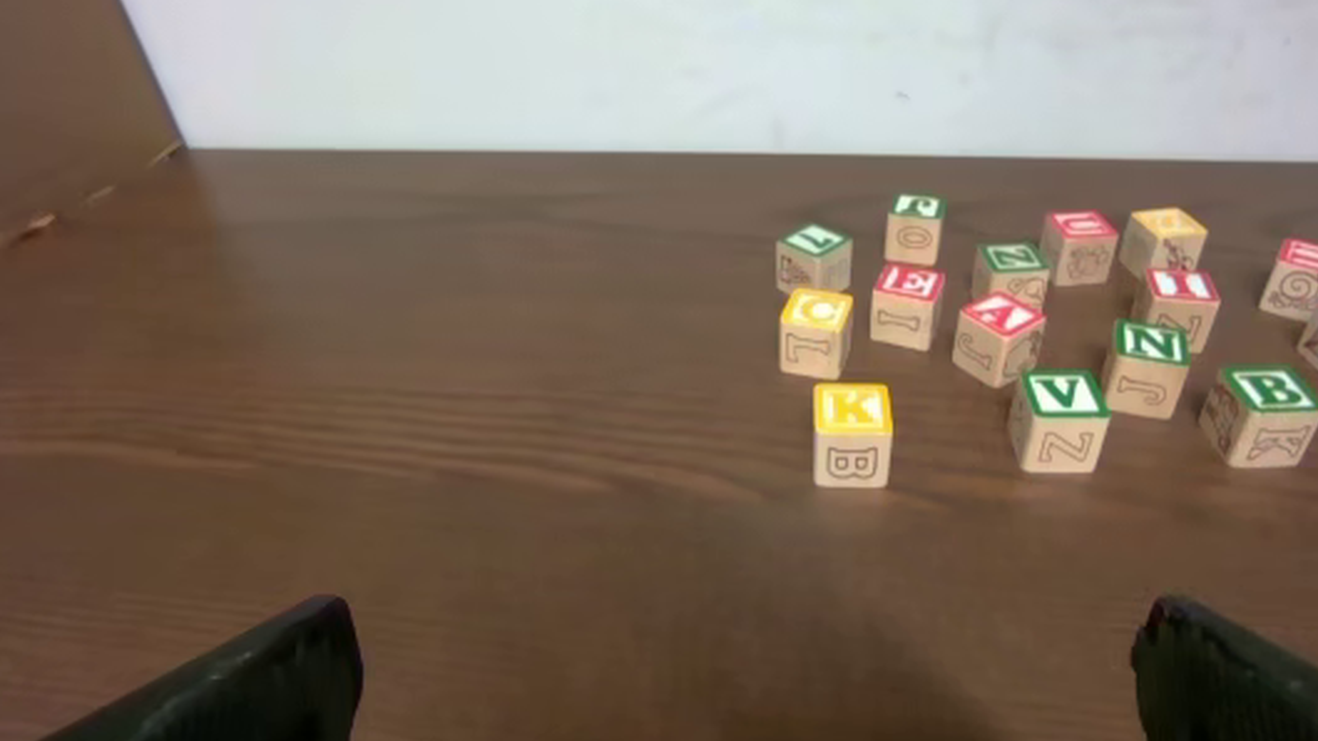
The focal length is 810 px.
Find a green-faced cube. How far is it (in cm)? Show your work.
Position in the image: (814, 249)
Opposite edges: (777, 258), (851, 258)
Span in pixels = 851 − 777 = 74 px
True span ≈ 4.0 cm
Depth = focal length × true span ÷ span in pixels = 810 × 4.0 ÷ 74 = 43.8 cm
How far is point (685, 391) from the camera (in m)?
0.383
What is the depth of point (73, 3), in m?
0.573
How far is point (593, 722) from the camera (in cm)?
25.3
